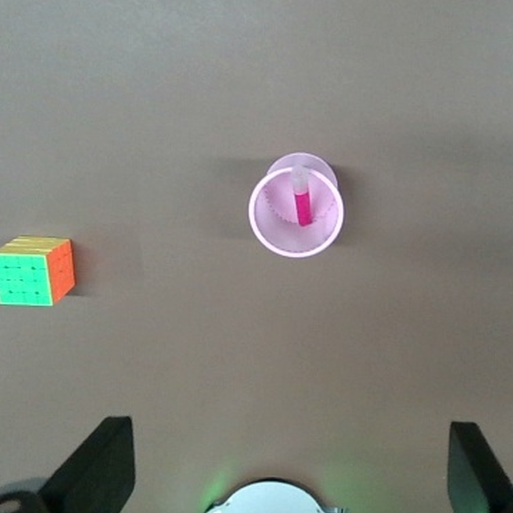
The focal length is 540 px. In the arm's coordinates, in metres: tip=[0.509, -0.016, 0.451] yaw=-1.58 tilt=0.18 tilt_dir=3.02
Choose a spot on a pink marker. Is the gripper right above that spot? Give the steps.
Pink marker: pixel (297, 176)
Where the gripper would land: (322, 200)
Offset right in the picture ≈ -0.019 m
Offset up in the picture ≈ 0.039 m
Picture right, in the arm's axes = (cos(yaw), sin(yaw)) = (cos(-1.58), sin(-1.58)) = (-0.009, -1.000)
Picture up, in the arm's axes = (-sin(yaw), cos(yaw)) = (1.000, -0.009)
Move = offset right × picture right + offset up × picture up = -0.019 × (-0.009, -1.000) + 0.039 × (1.000, -0.009) = (0.039, 0.019) m
Target = tip + move = (0.509, -0.016) + (0.039, 0.019) = (0.548, 0.003) m
Distance to move = √(0.039² + 0.019²) = 0.043 m
Lined up (within 0.02 m)? 0.043 ≥ 0.02, so no
